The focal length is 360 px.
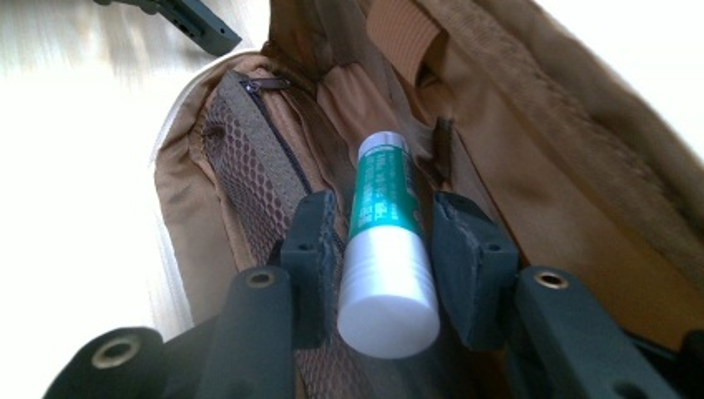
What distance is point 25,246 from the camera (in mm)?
169

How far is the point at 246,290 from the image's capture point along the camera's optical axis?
0.065m

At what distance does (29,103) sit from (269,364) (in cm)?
24.9

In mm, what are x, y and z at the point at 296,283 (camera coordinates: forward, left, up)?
(73, 11, -17)

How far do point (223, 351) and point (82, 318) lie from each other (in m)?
0.145

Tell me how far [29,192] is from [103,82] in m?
0.077

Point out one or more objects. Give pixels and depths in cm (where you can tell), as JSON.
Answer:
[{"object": "small green-and-white tube", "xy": [382, 241], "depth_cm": 8.8}, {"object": "mesh pocket", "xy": [251, 175]}]

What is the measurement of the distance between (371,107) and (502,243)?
0.393 ft

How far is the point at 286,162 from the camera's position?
5.09 inches

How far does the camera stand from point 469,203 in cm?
9.2

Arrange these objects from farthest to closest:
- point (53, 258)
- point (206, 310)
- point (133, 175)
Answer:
point (133, 175) > point (53, 258) > point (206, 310)

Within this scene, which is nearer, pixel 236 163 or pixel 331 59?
pixel 236 163

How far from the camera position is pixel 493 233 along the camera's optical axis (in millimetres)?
77

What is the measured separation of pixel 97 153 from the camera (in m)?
0.193

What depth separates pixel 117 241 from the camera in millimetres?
171

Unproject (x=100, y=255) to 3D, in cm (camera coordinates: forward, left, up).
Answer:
(16.8, 11.8, -2.6)

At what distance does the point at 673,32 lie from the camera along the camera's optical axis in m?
0.241

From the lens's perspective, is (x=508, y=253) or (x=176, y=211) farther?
(x=176, y=211)
